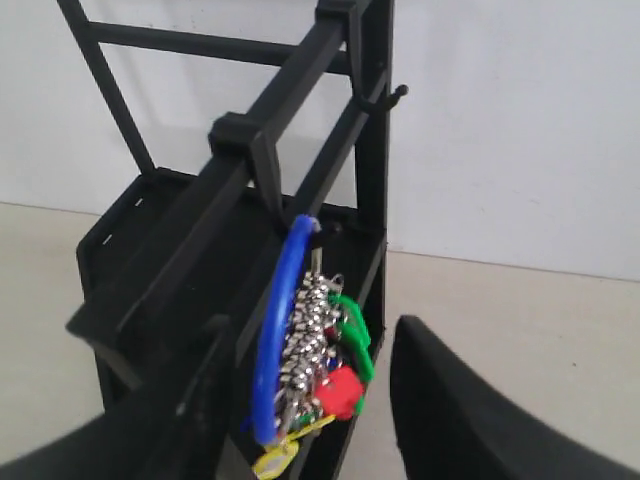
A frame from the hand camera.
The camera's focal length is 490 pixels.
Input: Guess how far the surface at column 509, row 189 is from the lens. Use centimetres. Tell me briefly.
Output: The surface at column 509, row 189 sits about 47.3 centimeters away.
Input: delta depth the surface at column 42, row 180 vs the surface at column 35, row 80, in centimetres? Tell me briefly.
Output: Looks like 13.1 centimeters.
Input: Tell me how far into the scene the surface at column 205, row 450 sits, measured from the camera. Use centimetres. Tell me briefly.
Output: 9.0 centimeters from the camera.
